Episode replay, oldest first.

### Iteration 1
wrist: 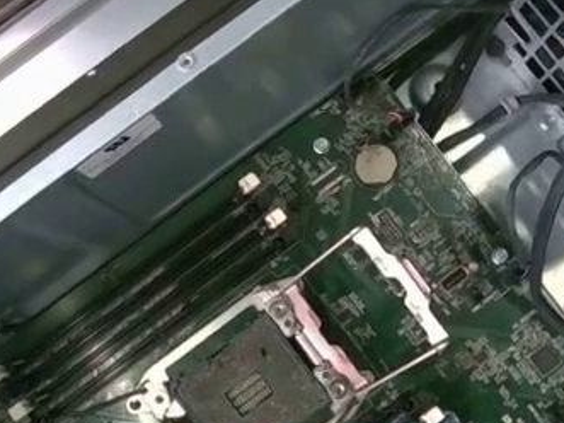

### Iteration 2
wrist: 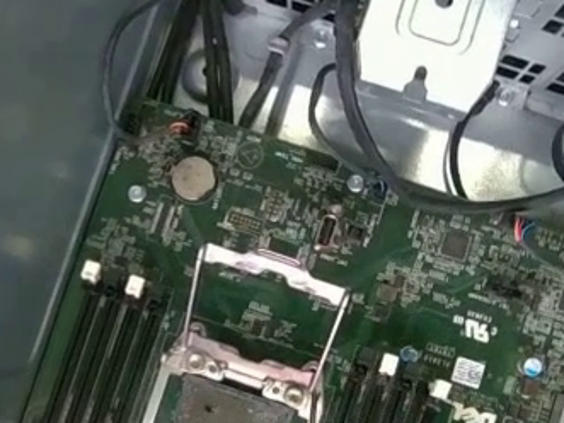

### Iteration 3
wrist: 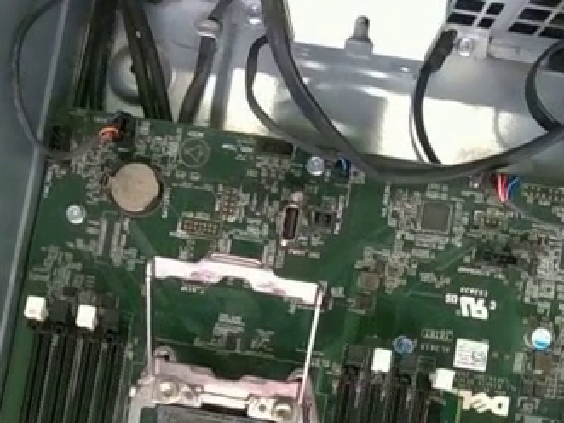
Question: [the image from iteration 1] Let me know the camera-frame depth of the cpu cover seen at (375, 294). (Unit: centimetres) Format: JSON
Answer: {"estimate_cm": 32.2}

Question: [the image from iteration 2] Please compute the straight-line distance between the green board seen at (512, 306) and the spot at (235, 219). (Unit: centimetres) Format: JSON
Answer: {"estimate_cm": 13.1}

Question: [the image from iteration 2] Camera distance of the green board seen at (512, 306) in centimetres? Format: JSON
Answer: {"estimate_cm": 30.3}

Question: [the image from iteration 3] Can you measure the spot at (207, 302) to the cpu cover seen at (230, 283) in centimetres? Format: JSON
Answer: {"estimate_cm": 1.2}

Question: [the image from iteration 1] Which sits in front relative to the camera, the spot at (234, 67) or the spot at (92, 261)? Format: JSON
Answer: {"estimate": "spot at (234, 67)"}

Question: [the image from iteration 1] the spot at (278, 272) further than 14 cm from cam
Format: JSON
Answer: {"estimate": true}

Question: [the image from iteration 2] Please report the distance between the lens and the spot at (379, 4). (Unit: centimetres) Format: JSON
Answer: {"estimate_cm": 23.8}

